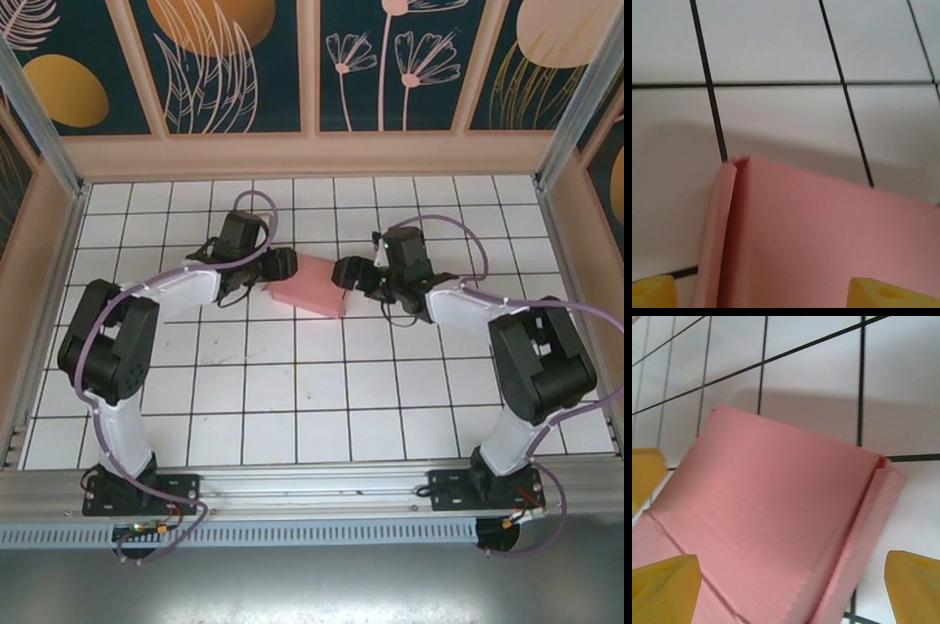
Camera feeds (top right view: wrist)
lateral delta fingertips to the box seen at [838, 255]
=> right 3.4 cm
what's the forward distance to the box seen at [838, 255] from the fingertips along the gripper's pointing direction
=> approximately 4.0 cm
